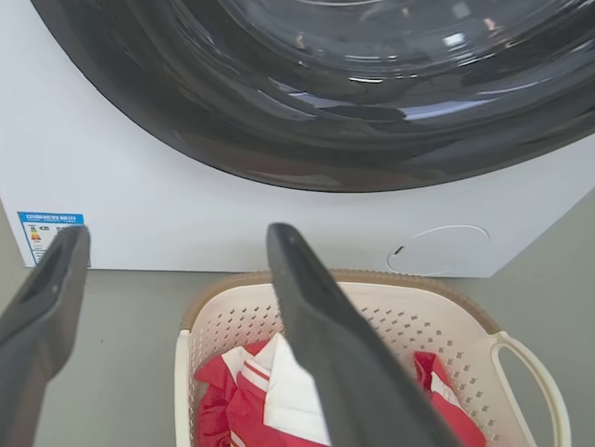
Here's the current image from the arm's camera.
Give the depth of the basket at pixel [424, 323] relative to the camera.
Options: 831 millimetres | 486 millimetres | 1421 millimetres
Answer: 486 millimetres
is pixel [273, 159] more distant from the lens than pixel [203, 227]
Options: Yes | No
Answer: No
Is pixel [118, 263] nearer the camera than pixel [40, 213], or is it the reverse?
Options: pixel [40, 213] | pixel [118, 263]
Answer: pixel [40, 213]
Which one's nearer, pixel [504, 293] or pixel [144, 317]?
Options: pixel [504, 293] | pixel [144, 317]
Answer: pixel [144, 317]
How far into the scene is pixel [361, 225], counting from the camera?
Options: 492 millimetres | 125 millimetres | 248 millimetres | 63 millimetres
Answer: 492 millimetres
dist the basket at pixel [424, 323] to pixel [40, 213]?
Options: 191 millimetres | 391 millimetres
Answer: 391 millimetres
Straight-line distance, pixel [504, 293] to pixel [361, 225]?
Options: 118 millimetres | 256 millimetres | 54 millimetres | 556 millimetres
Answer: 256 millimetres
